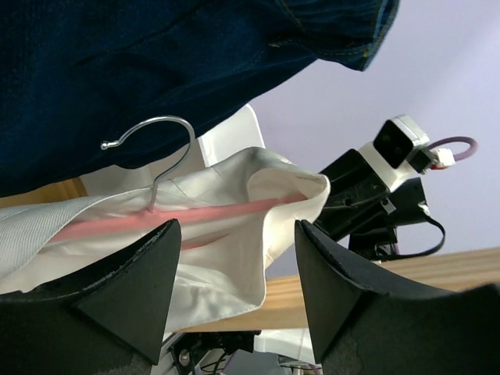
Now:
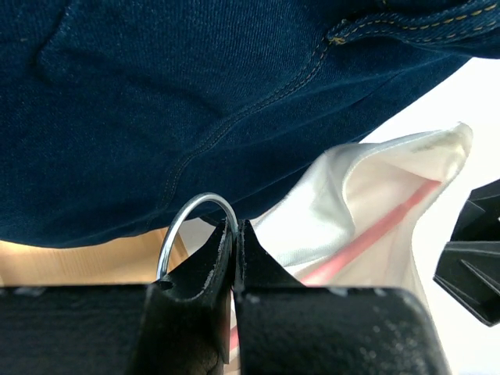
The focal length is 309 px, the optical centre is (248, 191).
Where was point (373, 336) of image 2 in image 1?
on the gripper
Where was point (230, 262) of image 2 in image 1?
on the gripper
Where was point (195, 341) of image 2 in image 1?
on the gripper
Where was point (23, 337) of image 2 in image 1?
on the gripper
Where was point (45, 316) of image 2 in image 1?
on the gripper
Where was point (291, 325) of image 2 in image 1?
on the gripper
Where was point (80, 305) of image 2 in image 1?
on the gripper
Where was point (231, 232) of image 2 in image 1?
on the gripper
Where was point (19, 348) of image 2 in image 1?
on the gripper
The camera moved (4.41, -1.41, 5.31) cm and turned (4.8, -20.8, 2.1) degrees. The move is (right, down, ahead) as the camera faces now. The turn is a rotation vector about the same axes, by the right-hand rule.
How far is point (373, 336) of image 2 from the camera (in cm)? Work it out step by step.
In image 1: it moves with the camera, so can't triangulate
Depth ≈ 3.0 cm
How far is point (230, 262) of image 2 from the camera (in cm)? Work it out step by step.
In image 1: it moves with the camera, so can't triangulate
Depth ≈ 9.9 cm
